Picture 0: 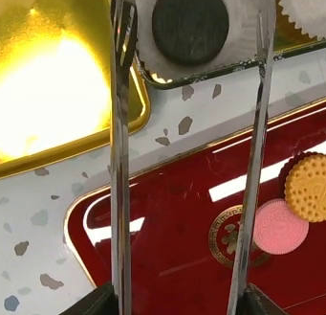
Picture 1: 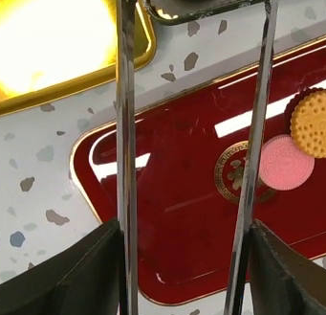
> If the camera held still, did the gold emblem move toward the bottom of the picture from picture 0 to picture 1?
no
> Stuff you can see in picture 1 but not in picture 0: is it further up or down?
down
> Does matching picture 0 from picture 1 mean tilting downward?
no
